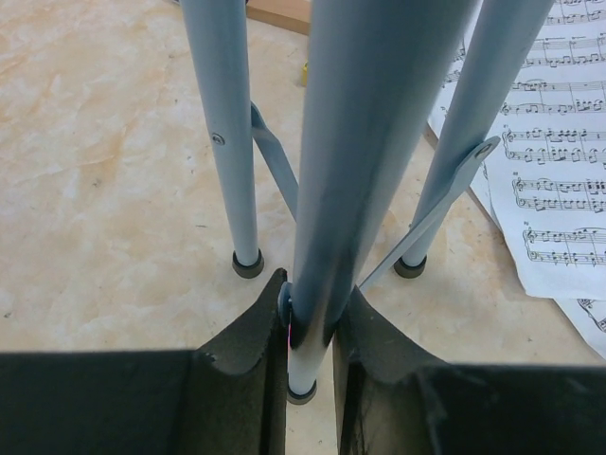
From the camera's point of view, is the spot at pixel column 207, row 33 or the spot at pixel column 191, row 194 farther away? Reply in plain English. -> It's the spot at pixel column 191, row 194.
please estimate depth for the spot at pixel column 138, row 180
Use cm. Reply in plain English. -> It's 29.4 cm away.
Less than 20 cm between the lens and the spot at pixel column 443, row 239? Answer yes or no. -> No.
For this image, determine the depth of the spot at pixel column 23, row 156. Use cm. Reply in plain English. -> About 30.1 cm.
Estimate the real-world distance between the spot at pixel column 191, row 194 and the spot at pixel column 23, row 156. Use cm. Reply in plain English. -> Somewhere around 13.0 cm.
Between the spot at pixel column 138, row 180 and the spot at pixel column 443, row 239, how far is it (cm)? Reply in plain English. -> Around 21.8 cm, point to point.
